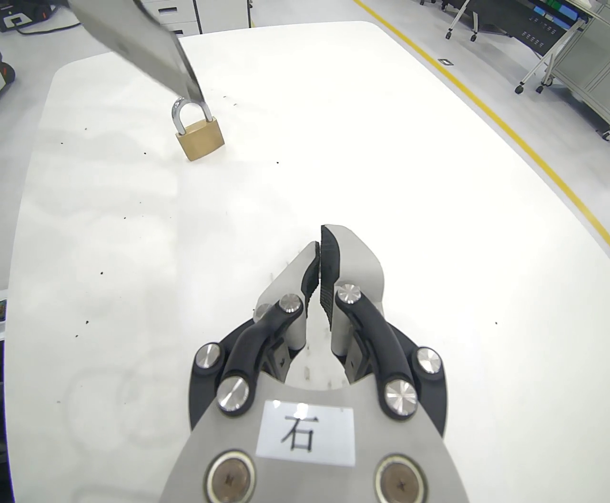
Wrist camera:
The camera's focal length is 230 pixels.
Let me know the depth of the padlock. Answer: 234 mm
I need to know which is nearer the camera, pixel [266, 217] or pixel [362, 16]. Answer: pixel [266, 217]
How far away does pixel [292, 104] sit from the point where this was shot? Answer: 305 mm
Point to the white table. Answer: [381, 142]
